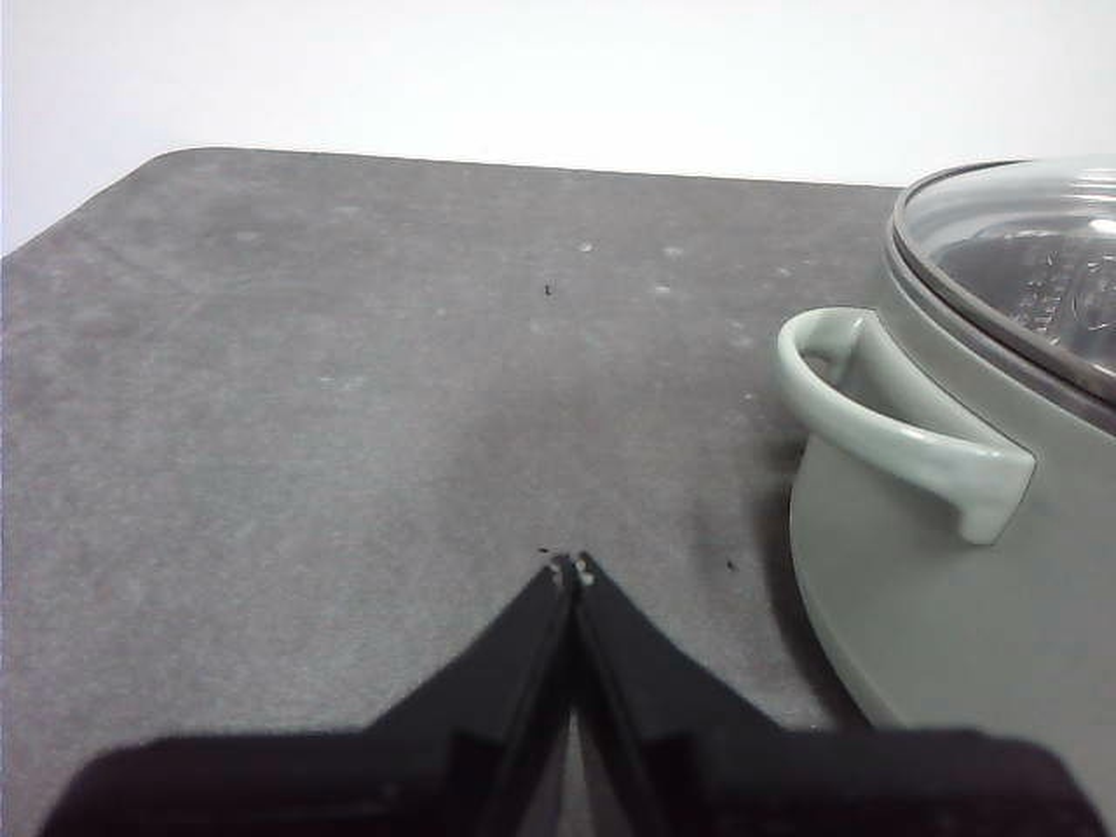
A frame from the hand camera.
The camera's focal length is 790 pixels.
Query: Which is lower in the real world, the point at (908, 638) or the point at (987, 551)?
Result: The point at (908, 638)
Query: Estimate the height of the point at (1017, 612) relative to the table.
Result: 0.090 m
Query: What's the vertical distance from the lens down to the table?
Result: 0.214 m
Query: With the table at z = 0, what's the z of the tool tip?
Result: 0.119 m
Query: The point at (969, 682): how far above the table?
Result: 0.066 m
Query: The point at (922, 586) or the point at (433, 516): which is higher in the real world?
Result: The point at (922, 586)
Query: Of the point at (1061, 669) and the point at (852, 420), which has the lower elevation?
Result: The point at (1061, 669)
